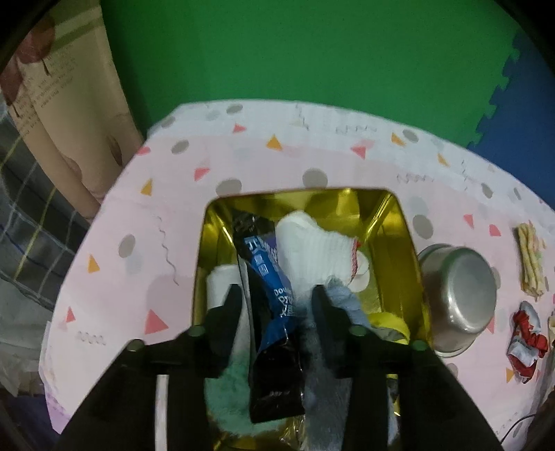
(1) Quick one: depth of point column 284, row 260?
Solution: approx. 16.8 centimeters
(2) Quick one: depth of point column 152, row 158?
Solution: approx. 29.7 centimeters
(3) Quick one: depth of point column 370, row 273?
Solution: approx. 19.0 centimeters
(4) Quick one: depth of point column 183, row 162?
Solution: approx. 28.0 centimeters
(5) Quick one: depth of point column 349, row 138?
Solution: approx. 27.9 centimeters
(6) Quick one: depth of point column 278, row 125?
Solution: approx. 30.2 centimeters
